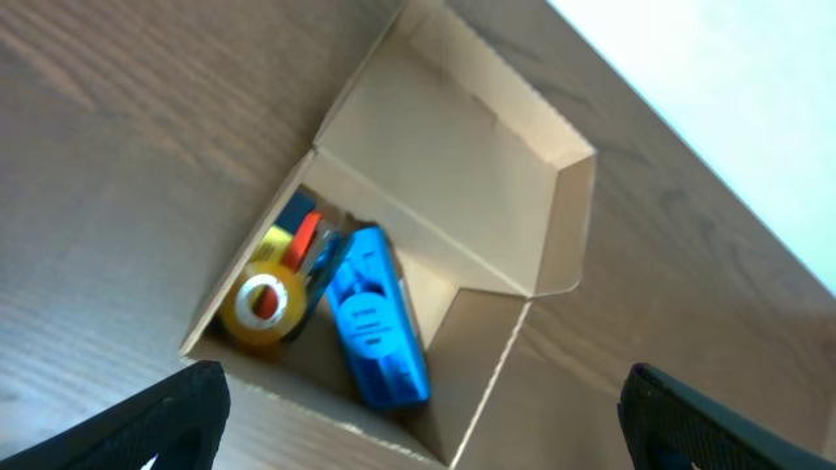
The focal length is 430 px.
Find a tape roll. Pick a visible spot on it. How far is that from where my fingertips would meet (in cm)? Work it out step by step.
Where the fingertips would meet: pixel (416, 385), depth ≈ 9.5 cm
Tape roll: pixel (256, 328), depth ≈ 28.9 cm
Forward = object depth - fingertip depth = 28.9 - 9.5 = 19.4 cm
Right of the fingertips ≈ -11.1 cm
Down from the fingertips ≈ 3.0 cm
Straight-line distance = √(forward² + right² + down²) = √(19.4² + (-11.1)² + 3.0²) = 22.6 cm
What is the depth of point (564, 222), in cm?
33.5
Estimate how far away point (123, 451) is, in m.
0.065
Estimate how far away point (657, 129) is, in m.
0.535
